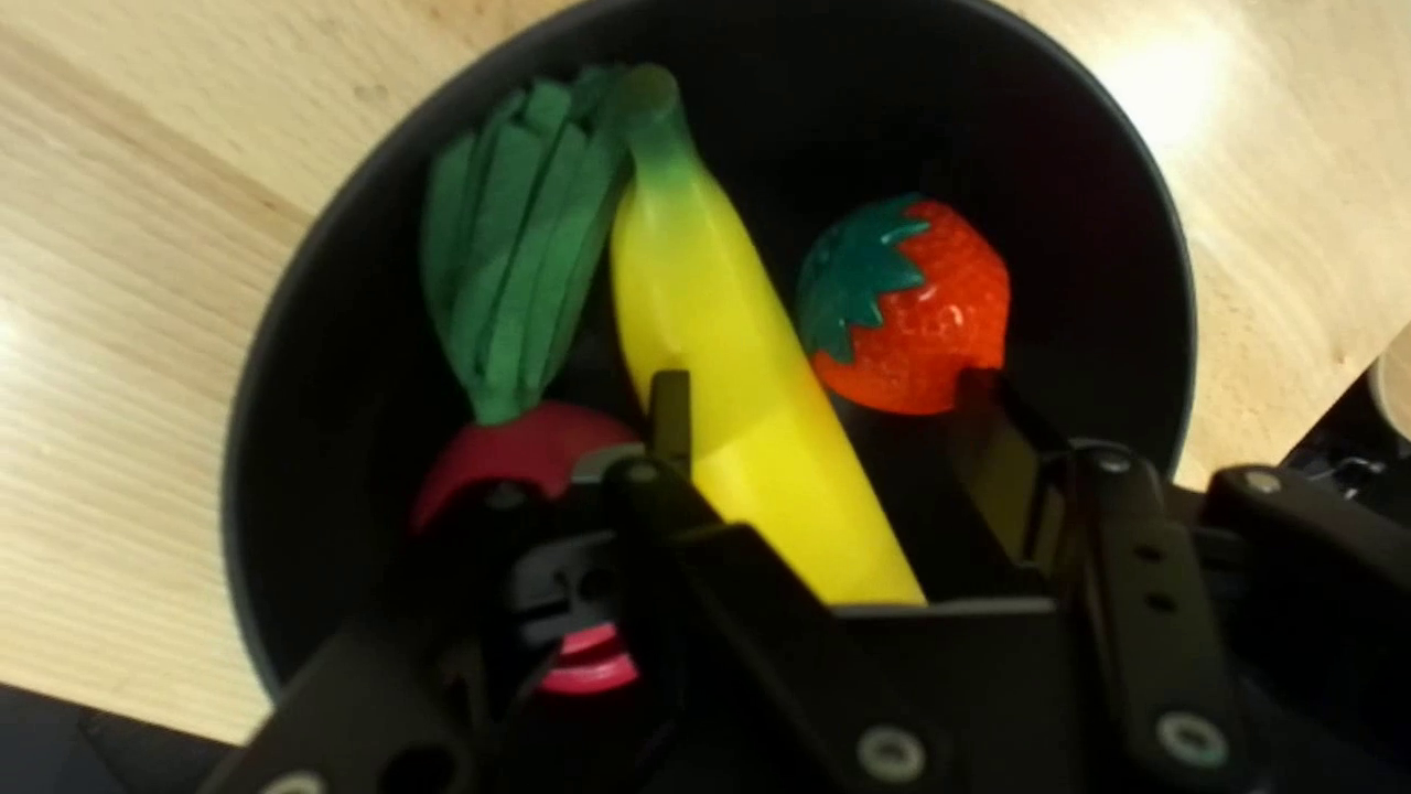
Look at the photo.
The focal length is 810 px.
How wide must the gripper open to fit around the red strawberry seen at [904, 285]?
1.6in.
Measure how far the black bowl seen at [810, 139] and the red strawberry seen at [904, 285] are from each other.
1.4in.
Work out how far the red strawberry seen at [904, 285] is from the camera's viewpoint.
6.0in.
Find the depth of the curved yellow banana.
5.9in.
